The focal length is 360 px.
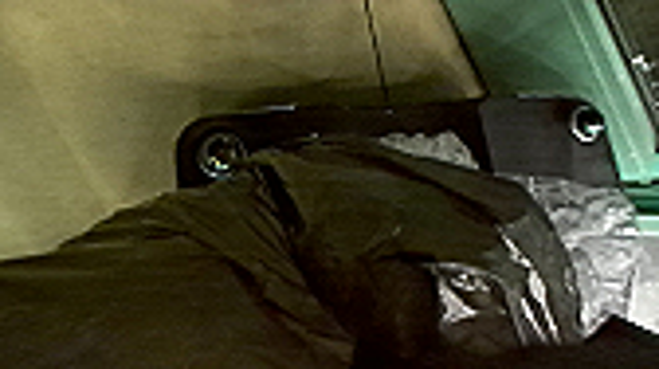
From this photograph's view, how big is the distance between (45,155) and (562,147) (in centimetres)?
88.0

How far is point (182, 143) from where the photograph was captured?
424mm

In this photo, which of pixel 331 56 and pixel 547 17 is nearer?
pixel 547 17

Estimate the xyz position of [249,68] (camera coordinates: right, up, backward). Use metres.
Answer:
(-0.167, 0.241, -0.739)

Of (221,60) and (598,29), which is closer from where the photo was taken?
(598,29)

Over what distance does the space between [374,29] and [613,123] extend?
0.50 m

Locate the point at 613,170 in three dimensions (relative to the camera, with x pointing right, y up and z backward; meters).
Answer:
(0.442, 0.022, -0.552)

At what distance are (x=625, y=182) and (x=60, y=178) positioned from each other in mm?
993

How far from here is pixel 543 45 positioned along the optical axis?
2.209 ft

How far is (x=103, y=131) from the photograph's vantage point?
67.1 centimetres

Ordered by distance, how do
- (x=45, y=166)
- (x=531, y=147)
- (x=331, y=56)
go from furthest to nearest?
(x=331, y=56) → (x=45, y=166) → (x=531, y=147)

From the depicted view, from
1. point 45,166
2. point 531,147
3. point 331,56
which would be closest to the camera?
point 531,147

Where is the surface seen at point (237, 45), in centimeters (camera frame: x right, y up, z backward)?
(-19.1, 28.9, -73.6)

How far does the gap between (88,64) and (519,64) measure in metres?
0.87

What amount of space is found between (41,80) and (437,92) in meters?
0.80

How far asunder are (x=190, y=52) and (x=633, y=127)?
0.80 metres

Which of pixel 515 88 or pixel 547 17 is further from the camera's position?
pixel 515 88

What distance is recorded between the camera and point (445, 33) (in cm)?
84.2

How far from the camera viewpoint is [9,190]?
629mm

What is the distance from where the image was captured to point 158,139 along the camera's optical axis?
69.0 cm

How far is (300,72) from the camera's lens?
76.3cm

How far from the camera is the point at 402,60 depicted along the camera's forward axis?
2.673ft

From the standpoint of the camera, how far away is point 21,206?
0.63 meters
